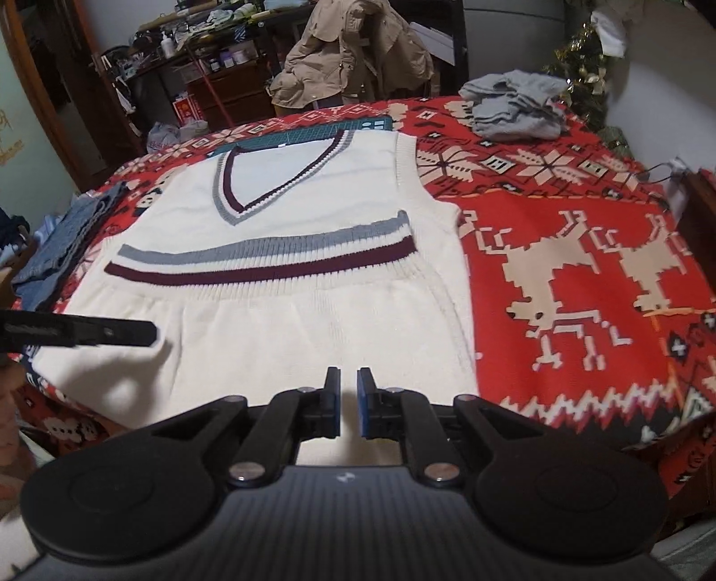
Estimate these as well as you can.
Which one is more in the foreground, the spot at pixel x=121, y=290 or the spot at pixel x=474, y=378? The spot at pixel x=474, y=378
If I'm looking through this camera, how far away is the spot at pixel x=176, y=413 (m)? 0.195 m
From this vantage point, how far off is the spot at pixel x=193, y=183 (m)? 0.424 m
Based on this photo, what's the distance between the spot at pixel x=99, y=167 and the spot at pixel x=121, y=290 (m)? 3.311 m
